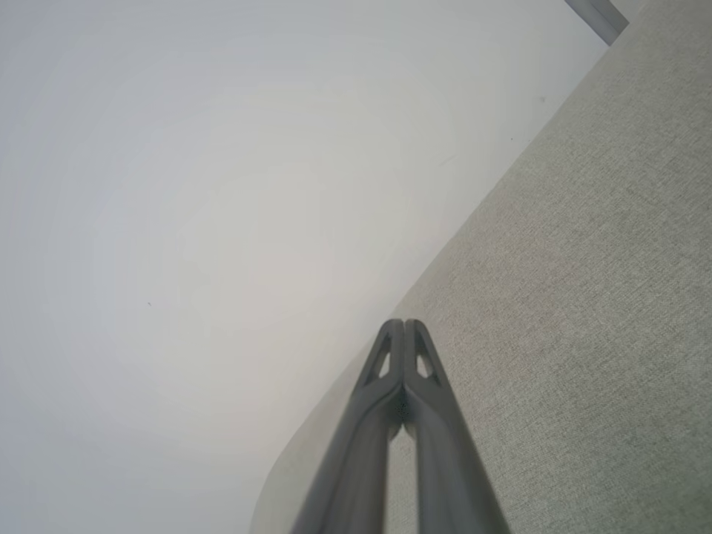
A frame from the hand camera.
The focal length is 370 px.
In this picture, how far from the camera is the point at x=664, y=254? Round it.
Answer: Approximately 0.16 m.
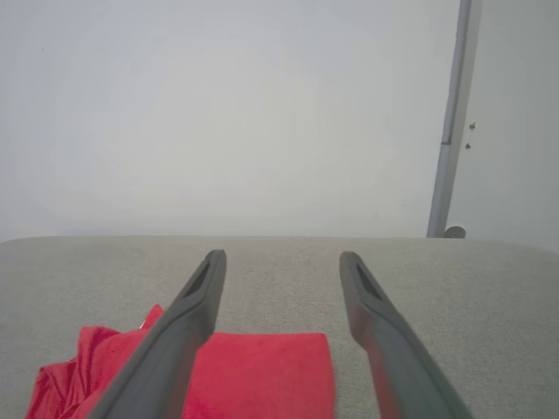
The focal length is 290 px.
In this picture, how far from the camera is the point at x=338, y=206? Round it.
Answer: Approximately 0.61 m.
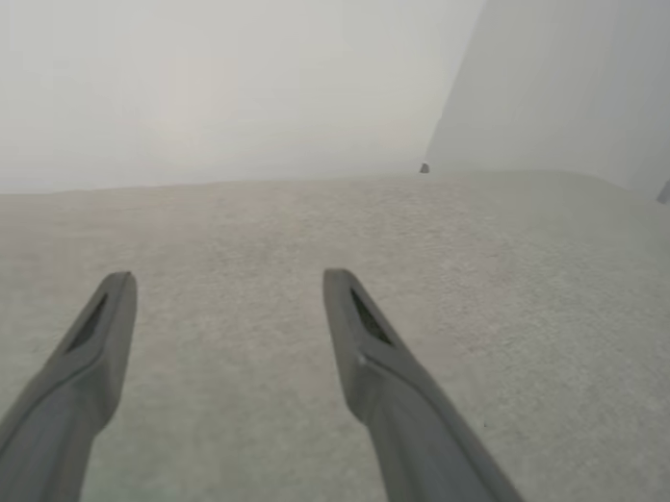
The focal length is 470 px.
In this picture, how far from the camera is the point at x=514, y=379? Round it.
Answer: Approximately 0.24 m.
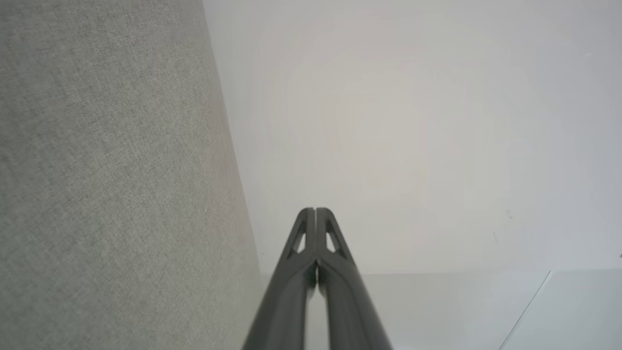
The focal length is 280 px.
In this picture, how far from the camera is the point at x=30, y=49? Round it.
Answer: Approximately 0.13 m.
